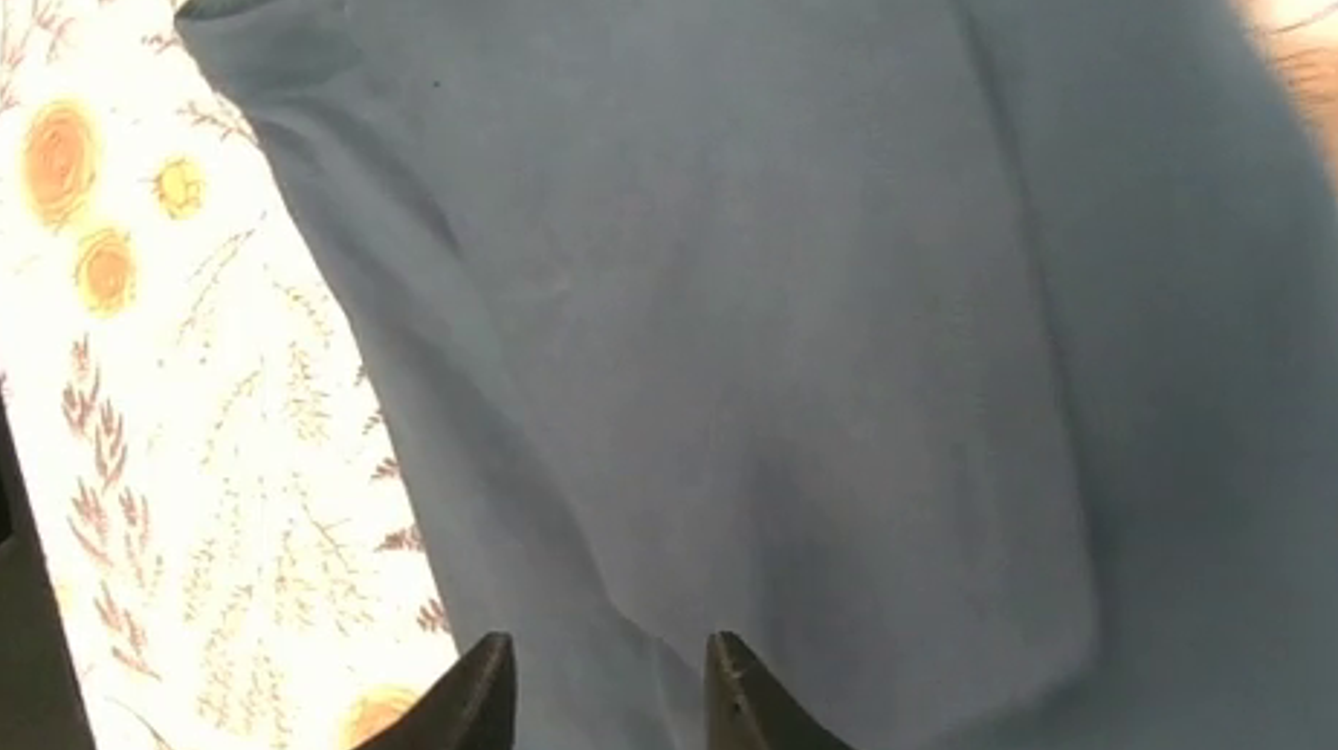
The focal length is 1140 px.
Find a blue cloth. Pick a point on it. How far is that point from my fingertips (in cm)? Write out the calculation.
Where the fingertips would meet: at (607, 657), depth ≈ 14.9 cm
Blue cloth: at (821, 215), depth ≈ 22.3 cm
Ahead = object depth − fingertip depth = 22.3 − 14.9 = 7.4 cm
Right of the fingertips ≈ 4.1 cm
Down from the fingertips ≈ -7.7 cm
Straight-line distance = √(ahead² + right² + down²) = √(7.4² + 4.1² + (-7.7)²) = 11.4 cm
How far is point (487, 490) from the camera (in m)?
0.27
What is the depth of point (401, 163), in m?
0.27
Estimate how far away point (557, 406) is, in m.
0.26
